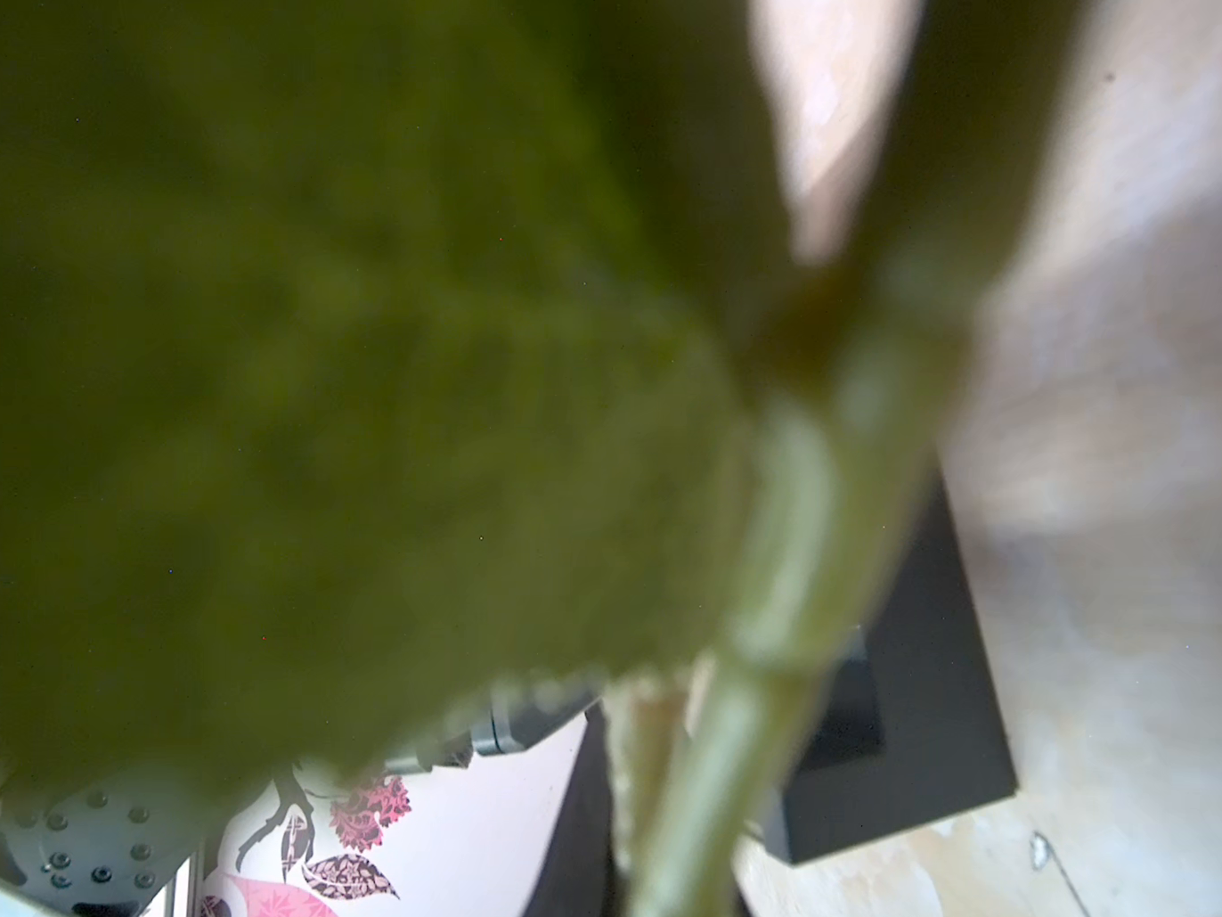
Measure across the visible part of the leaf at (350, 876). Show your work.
Real size ~ 7.8 cm
Opposite edges: (305, 878), (384, 875)
Size in the image = sqrt((384 - 305)**2 + (878 - 875)**2) = 79 px
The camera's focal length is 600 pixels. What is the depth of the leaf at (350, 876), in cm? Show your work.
Distance = focal length * real size / size in the image = 600 * 7.8 / 79 = 59.2 cm
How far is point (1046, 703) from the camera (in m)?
0.120
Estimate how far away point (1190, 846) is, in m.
0.094
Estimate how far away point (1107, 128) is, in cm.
10.6
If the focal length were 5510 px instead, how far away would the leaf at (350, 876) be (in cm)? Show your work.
Distance = focal length * real size / size in the image = 5510 * 7.8 / 79 = 544.0 cm
